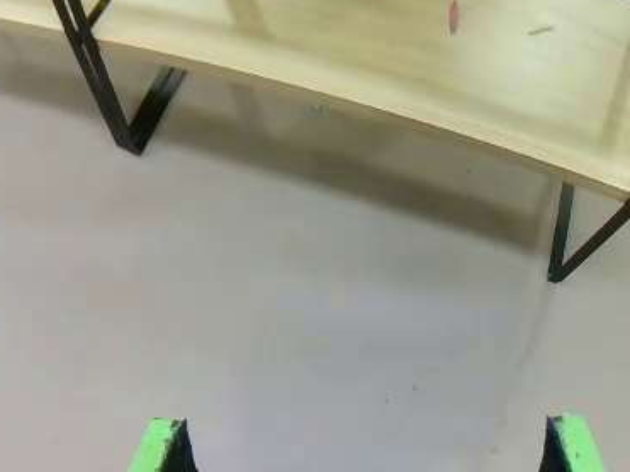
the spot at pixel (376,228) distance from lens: 20.5 inches
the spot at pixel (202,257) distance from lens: 20.0 inches
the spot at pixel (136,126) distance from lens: 21.7 inches
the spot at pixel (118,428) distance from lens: 17.8 inches
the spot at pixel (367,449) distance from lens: 17.7 inches
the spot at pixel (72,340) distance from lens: 18.9 inches
